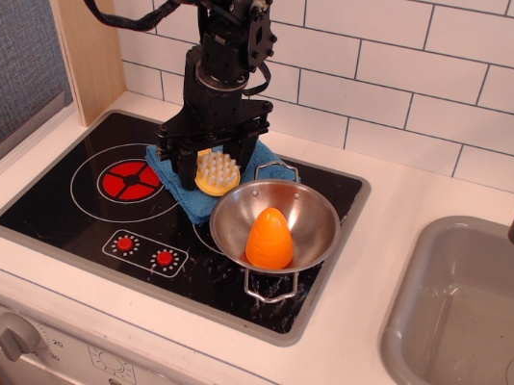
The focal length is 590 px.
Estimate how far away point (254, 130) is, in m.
0.485
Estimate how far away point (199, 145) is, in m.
0.477
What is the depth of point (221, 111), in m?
0.448
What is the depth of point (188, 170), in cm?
47.9
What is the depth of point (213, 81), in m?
0.423
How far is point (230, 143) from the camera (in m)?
0.517
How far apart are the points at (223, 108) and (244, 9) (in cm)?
9.4
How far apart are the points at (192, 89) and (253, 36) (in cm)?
8.6
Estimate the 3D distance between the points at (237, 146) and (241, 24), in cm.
14.3
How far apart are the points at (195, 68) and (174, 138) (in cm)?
5.6
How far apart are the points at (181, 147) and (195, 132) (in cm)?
1.7
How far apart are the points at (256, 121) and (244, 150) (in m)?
0.027
